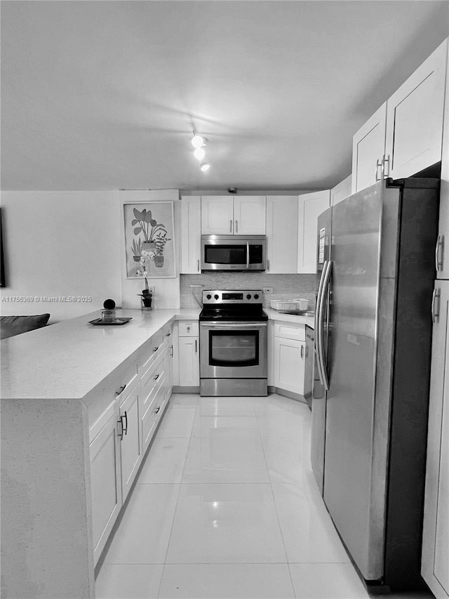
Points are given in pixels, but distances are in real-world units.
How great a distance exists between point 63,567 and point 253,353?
8.51 feet

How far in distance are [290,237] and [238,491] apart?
2.77 meters

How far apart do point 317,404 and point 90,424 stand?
4.46ft

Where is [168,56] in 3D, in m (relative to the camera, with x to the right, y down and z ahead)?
(-0.25, -1.09, 1.45)

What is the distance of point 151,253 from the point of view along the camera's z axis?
394 cm

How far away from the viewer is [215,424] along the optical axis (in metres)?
2.95

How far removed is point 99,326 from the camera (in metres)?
2.76

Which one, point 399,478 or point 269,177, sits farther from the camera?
point 269,177

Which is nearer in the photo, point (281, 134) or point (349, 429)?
point (349, 429)

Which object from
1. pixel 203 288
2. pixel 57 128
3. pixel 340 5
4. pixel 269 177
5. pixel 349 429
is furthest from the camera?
pixel 203 288

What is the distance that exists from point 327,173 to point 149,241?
2144 millimetres

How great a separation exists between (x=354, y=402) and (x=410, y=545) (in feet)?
1.95

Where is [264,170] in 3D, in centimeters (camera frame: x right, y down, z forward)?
(41, -130, 328)

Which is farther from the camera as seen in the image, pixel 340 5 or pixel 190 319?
pixel 190 319

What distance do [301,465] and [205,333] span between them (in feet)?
5.51

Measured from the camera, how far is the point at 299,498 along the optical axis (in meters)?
1.98

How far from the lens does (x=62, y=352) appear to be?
188 cm

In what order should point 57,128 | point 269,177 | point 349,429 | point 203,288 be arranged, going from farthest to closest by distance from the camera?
1. point 203,288
2. point 269,177
3. point 57,128
4. point 349,429

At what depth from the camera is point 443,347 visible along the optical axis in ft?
4.04

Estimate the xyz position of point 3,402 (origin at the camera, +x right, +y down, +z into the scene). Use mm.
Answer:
(-799, 370, 1172)

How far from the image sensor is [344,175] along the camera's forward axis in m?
3.54

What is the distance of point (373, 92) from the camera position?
5.82 feet

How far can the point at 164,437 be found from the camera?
107 inches
